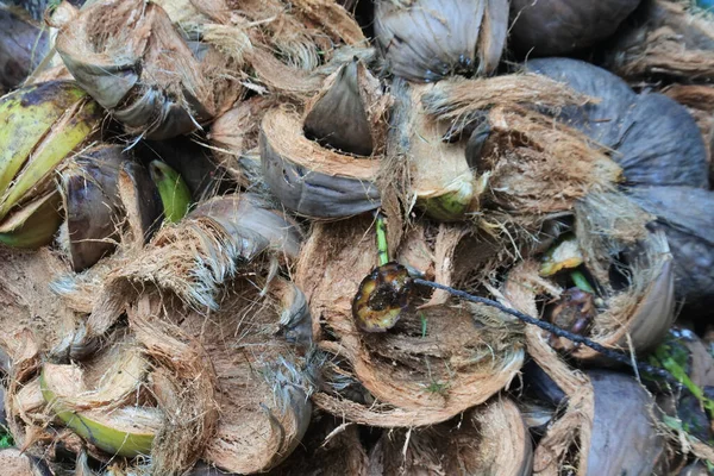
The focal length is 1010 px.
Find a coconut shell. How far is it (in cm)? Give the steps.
Position in the image: (402, 350)
Edge pixels: (298, 264), (483, 400)
Size in pixels = sqrt((483 - 298)^2 + (400 - 264)^2) = 230 px
True size ≈ 20.4 cm
Distance = focal length * true size / size in pixels = 1010 * 20.4 / 230 = 89.6 cm
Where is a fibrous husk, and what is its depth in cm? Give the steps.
Position in the image: (185, 261)
Edge pixels: (73, 306), (285, 218)
Size in pixels = sqrt((285 - 73)^2 + (306 - 218)^2) = 230 px
True size ≈ 20.0 cm
Distance = focal length * true size / size in pixels = 1010 * 20.0 / 230 = 87.8 cm
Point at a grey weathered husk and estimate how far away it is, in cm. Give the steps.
Position in the image: (633, 125)
Edge pixels: (528, 61), (707, 180)
Size in pixels = sqrt((707 - 528)^2 + (180 - 61)^2) = 215 px
True size ≈ 19.7 cm
Distance = focal length * true size / size in pixels = 1010 * 19.7 / 215 = 92.5 cm
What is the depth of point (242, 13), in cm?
100.1
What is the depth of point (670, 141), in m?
0.918
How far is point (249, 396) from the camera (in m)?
0.907
